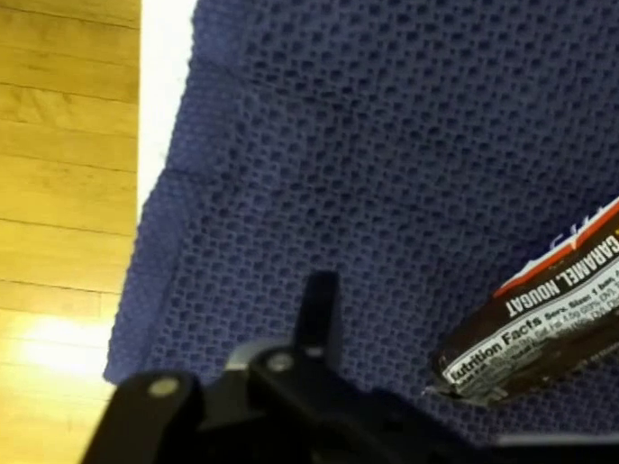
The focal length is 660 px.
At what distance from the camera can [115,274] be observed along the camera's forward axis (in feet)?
3.974

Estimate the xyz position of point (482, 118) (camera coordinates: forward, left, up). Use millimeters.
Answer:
(184, -50, 33)

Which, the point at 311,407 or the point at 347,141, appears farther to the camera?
the point at 347,141

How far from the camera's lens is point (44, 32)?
105.1 centimetres

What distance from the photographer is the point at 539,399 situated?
0.218 metres

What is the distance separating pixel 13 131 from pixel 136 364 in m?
1.005

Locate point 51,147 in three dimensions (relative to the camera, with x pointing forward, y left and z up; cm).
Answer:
(112.5, 41.1, 13.8)

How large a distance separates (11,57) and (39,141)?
133mm

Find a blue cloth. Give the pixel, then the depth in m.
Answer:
(397,129), 0.187 m

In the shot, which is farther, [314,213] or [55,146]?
[55,146]

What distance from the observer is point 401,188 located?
0.642 feet

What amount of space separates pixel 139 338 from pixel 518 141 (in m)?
0.135

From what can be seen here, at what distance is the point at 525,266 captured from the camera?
198mm

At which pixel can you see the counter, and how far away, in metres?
(165,65), 0.190 metres

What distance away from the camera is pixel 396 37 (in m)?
0.176

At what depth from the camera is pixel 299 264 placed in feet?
0.689

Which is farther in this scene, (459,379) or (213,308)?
(213,308)

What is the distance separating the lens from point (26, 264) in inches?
47.84

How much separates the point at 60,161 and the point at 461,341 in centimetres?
105.0
